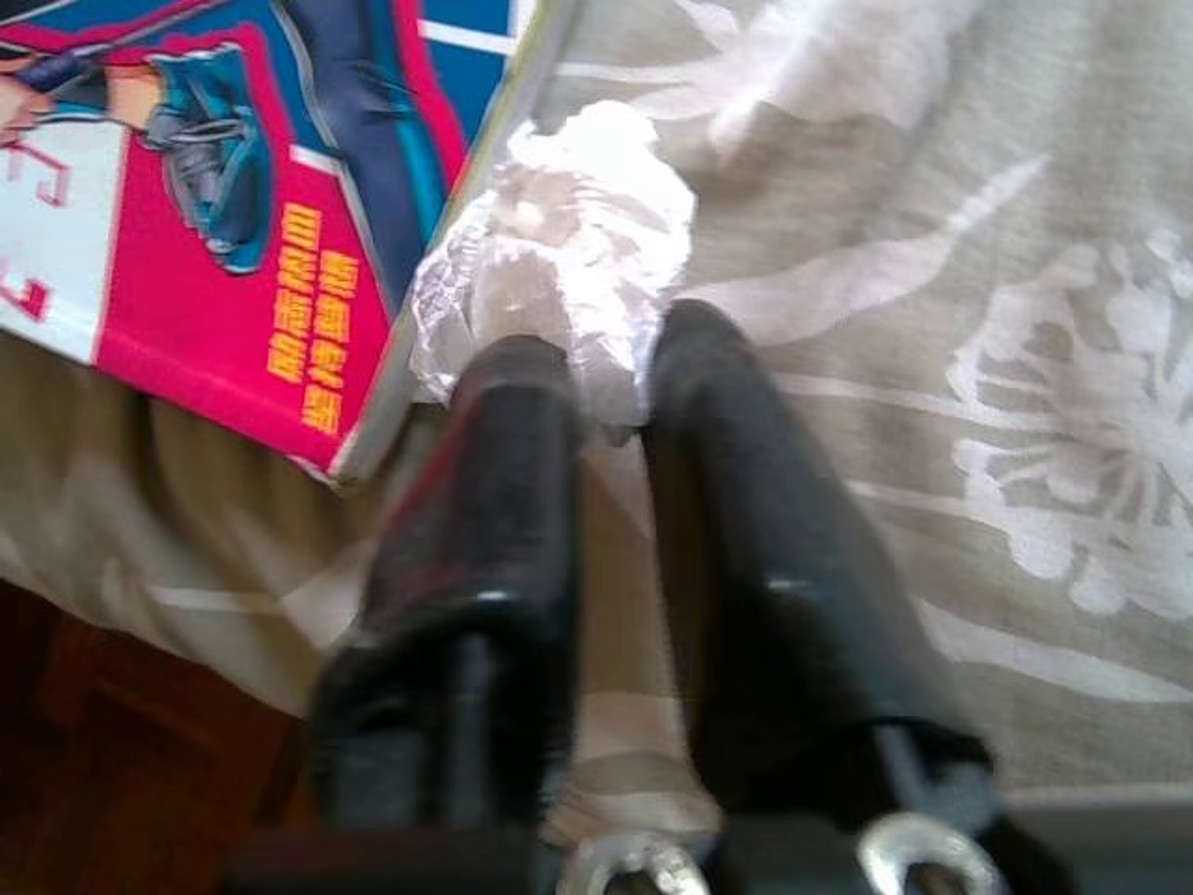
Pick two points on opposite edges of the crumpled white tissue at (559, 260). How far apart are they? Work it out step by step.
Physical size ≈ 3.7 cm
Edge pixels: (447, 229), (674, 292)
Size in the image = √((674 - 447)² + (292 - 229)²) = 236 px
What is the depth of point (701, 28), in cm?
11.2
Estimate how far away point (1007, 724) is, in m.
0.109
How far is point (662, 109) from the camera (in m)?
0.112
